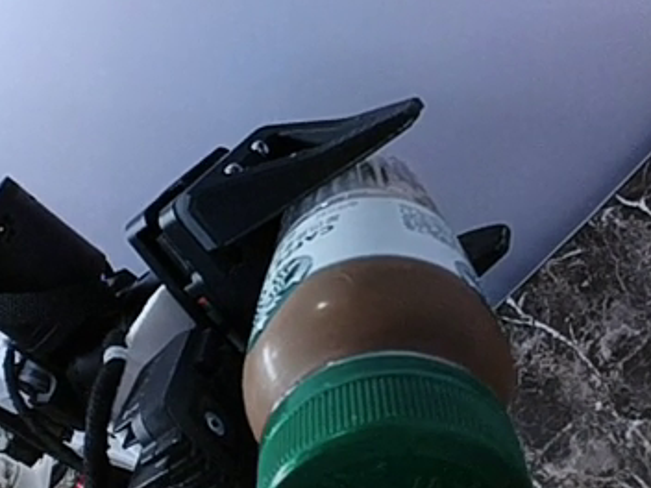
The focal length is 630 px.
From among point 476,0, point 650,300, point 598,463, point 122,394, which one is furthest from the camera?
point 476,0

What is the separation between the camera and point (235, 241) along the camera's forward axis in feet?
0.657

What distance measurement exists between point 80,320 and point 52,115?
1.144ft

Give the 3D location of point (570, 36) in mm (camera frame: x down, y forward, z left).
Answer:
(-210, 583, -247)

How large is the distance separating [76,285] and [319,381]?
0.190 meters

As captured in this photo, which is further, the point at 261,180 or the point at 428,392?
the point at 261,180

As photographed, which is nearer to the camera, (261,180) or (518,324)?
(261,180)

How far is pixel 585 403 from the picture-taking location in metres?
0.505

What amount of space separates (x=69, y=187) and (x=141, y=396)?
0.461m

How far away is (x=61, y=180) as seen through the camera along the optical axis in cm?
55.9

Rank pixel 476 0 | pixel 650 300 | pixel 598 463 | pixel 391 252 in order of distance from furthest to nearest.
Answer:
pixel 476 0 > pixel 650 300 > pixel 598 463 > pixel 391 252

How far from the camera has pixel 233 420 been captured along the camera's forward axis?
170 millimetres

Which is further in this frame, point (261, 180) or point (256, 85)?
point (256, 85)

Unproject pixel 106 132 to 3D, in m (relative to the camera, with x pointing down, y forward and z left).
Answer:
(-0.099, 0.547, 0.200)

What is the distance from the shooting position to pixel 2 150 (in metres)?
0.536

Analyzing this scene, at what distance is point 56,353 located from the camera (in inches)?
9.97

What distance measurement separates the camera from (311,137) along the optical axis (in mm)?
218

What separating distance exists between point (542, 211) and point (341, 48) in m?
0.289

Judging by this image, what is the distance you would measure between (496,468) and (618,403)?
0.470 metres

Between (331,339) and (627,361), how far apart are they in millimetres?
480

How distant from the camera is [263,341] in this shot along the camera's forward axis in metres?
0.114

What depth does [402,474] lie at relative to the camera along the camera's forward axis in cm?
7.8

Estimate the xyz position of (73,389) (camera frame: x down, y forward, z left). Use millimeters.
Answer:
(66, 269, 115)
